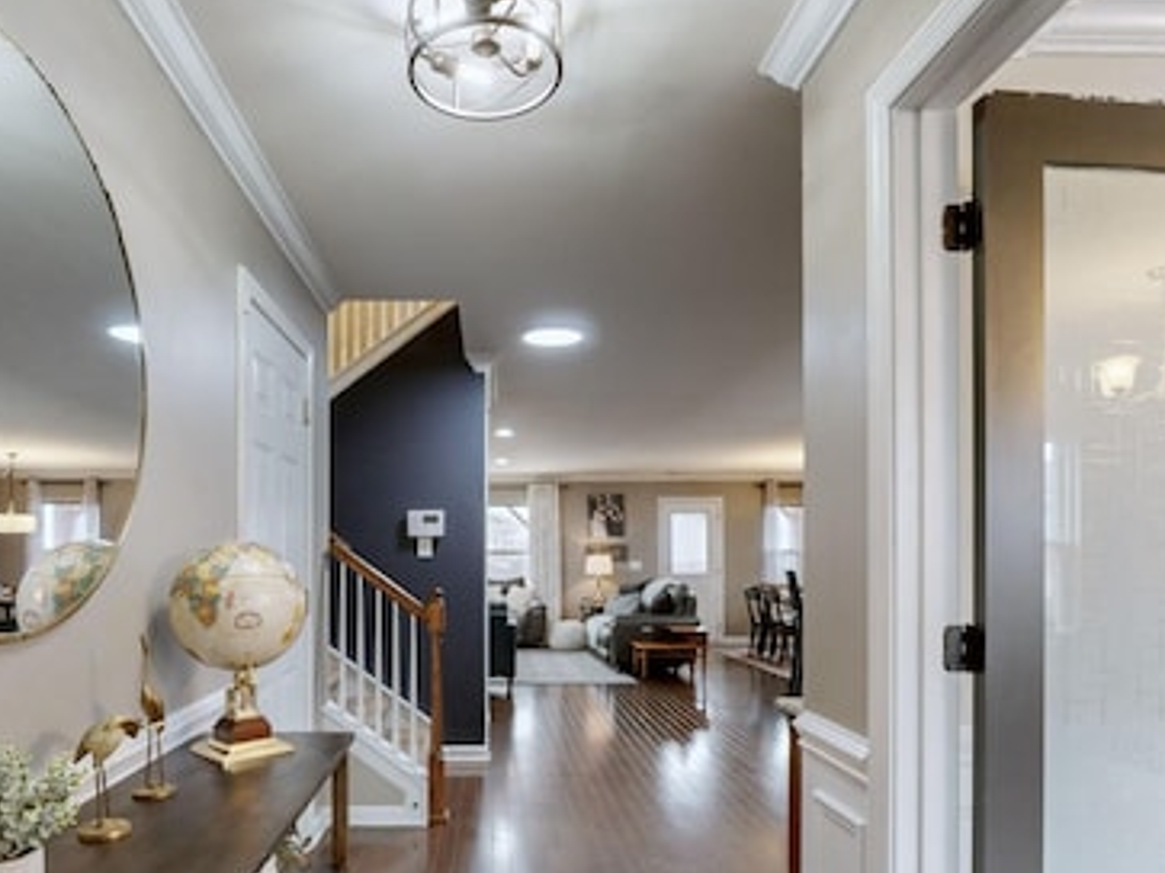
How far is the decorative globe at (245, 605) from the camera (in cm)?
177.6
